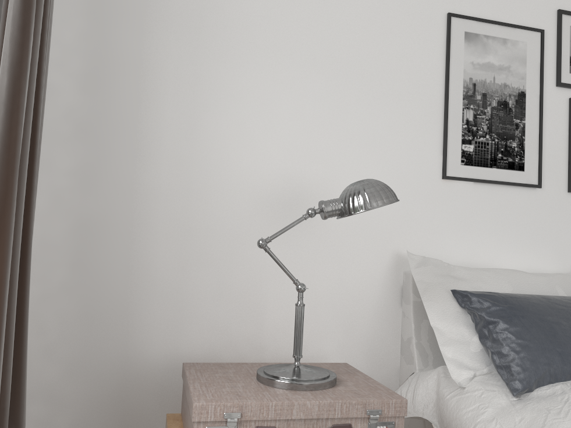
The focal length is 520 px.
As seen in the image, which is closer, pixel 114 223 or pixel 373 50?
pixel 114 223

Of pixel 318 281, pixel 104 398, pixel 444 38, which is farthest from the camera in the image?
pixel 444 38

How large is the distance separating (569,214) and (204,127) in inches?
73.6

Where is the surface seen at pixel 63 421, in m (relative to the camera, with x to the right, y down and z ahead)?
(-0.86, 0.80, 1.98)

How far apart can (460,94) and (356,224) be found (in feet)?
2.72

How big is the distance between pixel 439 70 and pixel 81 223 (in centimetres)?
177

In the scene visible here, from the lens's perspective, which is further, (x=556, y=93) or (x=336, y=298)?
(x=556, y=93)

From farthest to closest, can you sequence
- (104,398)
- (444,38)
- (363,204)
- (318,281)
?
(444,38)
(318,281)
(104,398)
(363,204)

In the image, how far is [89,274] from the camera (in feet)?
6.68

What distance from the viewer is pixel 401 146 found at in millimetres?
2410

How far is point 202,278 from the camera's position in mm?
2145

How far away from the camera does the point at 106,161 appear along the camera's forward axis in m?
2.08

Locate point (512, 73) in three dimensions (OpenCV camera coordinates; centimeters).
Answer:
(113, -70, 258)

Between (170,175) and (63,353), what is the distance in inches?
31.9

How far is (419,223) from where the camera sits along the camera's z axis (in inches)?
94.9

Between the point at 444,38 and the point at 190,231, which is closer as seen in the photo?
the point at 190,231

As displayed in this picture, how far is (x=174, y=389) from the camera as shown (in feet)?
6.86

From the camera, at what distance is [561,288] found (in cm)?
225

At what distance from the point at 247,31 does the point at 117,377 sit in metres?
1.55

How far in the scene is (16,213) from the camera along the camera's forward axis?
4.70ft

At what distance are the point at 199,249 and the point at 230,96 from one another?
2.20 ft

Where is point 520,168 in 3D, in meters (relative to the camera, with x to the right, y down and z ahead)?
(1.16, -0.23, 2.55)

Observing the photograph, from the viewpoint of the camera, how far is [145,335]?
2.07 meters
